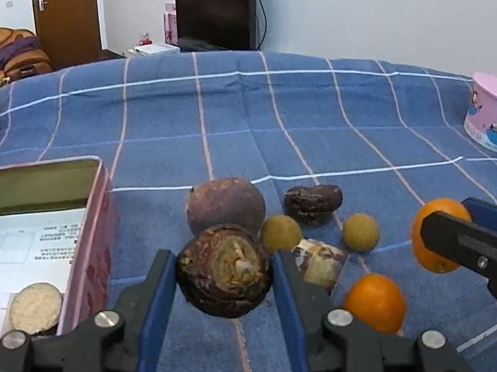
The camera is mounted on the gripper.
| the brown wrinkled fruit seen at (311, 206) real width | 1 inch. |
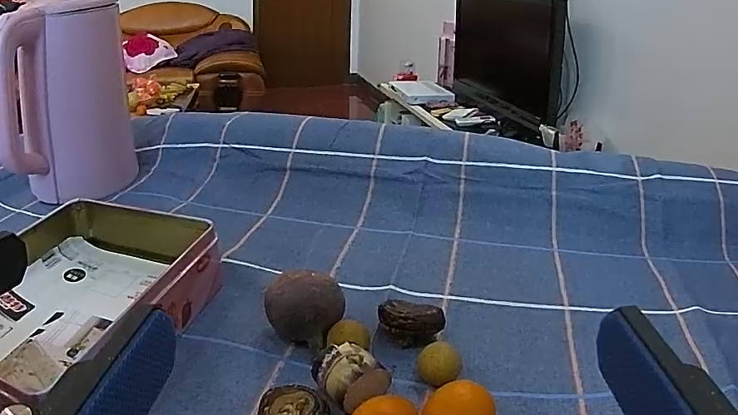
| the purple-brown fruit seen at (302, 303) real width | 2 inches. |
